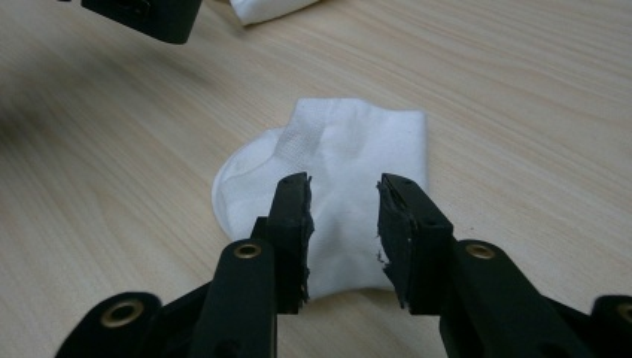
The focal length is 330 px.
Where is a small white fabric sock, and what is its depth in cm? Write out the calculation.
Location: (348, 140)
Edge pixels: (318, 99), (318, 296)
Size in pixels = 296 − 99 = 197 px
Actual size ≈ 8.4 cm
Distance = focal length × actual size ÷ size in pixels = 330 × 8.4 ÷ 197 = 14.1 cm
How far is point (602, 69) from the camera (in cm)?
17.7
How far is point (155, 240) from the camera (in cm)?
14.5
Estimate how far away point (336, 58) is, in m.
0.194
